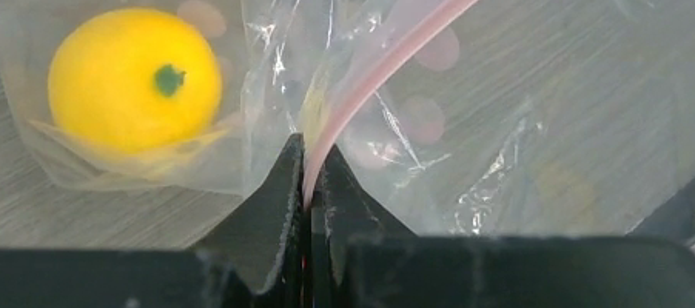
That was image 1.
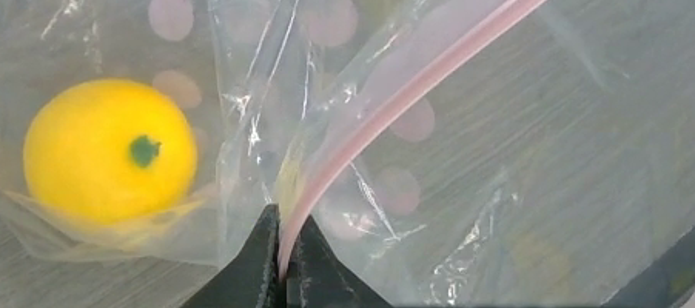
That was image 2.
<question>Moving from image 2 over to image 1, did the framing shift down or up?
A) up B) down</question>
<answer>B)</answer>
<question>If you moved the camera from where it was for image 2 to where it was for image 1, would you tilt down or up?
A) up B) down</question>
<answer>B)</answer>
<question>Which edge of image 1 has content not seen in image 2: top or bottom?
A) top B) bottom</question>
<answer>B)</answer>
